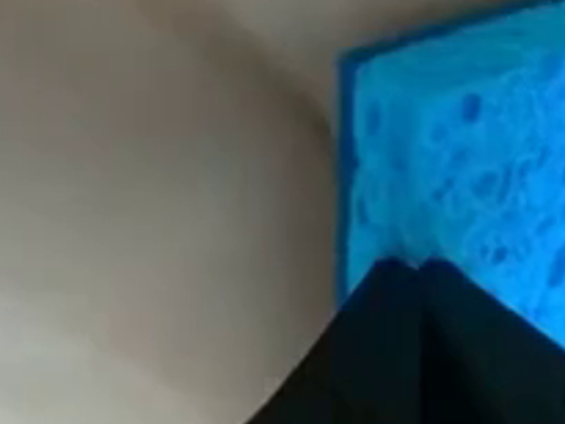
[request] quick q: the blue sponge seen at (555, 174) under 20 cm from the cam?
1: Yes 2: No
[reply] 1
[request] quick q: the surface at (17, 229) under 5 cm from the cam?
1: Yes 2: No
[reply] 2
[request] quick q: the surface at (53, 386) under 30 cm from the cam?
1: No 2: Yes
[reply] 2
